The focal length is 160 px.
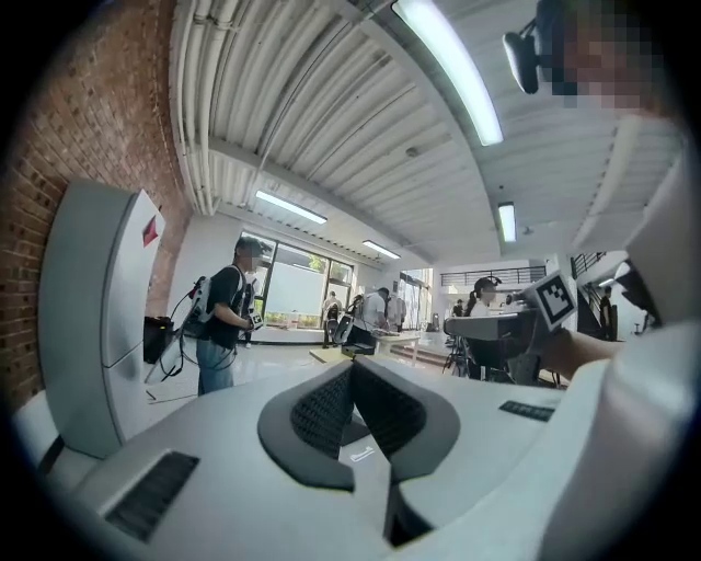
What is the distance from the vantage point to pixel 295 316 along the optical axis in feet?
13.06

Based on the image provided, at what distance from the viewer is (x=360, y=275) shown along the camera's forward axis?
4.90 m

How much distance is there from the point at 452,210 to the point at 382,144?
158.9cm

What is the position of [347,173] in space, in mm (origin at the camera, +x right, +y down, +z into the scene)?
(-40, -1373, 1965)

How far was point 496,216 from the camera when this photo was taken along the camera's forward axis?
1.98 meters

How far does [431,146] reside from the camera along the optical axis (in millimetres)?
1343

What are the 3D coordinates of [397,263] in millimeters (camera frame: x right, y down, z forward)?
(1316, -402, 4586)

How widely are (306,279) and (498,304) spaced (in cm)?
467.7

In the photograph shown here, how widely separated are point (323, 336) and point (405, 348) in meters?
2.33

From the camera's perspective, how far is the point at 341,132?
4.491 feet

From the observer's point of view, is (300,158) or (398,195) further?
(398,195)

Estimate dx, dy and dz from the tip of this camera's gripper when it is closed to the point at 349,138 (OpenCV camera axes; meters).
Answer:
(-0.017, -1.518, 1.323)

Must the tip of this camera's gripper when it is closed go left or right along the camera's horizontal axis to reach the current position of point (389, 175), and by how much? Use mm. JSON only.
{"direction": "right", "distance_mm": 487}

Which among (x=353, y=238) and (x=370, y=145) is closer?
(x=370, y=145)

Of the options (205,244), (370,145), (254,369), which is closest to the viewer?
(370,145)

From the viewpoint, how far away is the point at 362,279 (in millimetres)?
4873

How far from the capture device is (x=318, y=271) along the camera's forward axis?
14.853 feet

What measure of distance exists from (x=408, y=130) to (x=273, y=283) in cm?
380.0

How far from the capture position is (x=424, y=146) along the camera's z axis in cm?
136.7

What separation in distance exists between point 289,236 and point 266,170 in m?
2.11

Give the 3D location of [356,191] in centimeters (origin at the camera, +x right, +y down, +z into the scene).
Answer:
(8.5, -129.3, 229.8)

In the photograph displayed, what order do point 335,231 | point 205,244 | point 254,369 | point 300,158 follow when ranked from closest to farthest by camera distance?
point 300,158 → point 254,369 → point 205,244 → point 335,231

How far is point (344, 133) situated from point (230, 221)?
9.828 feet

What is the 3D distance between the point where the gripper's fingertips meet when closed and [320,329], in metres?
4.57

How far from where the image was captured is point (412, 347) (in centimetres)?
437.7

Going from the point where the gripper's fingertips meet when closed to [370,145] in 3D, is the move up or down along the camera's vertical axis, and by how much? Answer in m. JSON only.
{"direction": "up", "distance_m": 1.479}

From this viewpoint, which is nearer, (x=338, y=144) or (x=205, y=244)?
(x=338, y=144)
